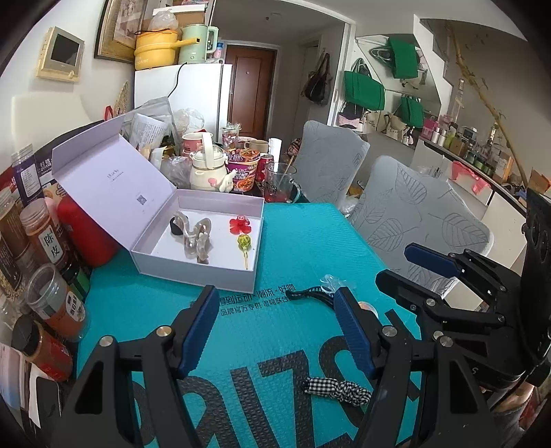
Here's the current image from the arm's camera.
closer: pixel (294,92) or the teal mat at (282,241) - The teal mat at (282,241)
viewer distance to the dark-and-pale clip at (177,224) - 40.3 centimetres
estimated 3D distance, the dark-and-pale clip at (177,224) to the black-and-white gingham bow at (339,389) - 40.7 centimetres
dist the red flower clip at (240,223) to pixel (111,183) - 29.1 centimetres
